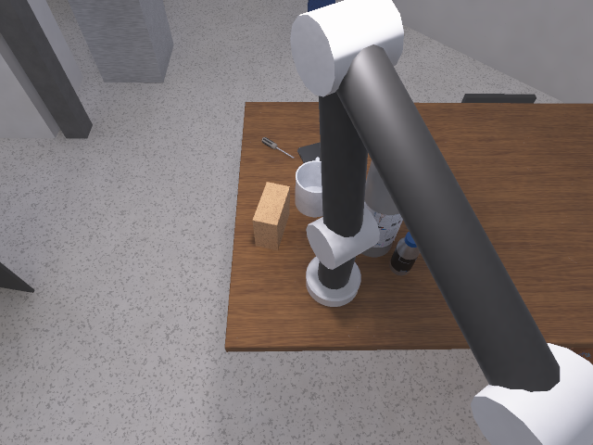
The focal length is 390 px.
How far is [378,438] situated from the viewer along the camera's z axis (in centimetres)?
147.2

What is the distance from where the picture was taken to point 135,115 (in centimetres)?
244.0

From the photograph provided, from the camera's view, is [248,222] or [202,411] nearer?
[248,222]

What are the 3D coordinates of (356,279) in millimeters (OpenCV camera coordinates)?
(117, 112, 773)

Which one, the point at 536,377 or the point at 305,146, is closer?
the point at 536,377

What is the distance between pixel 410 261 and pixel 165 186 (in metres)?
1.67

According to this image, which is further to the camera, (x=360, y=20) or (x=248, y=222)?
(x=248, y=222)

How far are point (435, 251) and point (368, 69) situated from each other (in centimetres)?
19.0

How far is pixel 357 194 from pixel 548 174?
69.9 centimetres

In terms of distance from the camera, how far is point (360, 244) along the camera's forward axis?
2.060ft

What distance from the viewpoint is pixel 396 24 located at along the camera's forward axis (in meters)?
0.40

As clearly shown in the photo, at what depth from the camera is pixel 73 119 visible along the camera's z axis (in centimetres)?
219.0

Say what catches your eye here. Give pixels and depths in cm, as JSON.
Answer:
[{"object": "bottle", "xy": [404, 256], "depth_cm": 75.9}, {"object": "box", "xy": [271, 216], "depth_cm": 77.6}, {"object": "mug", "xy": [312, 183], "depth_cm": 93.4}]

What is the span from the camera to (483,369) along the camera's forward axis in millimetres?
375

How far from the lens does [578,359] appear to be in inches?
14.04

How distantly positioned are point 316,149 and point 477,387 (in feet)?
4.02

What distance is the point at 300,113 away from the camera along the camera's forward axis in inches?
43.12

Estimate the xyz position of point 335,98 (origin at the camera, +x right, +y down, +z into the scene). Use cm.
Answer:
(4.4, -13.9, 44.3)
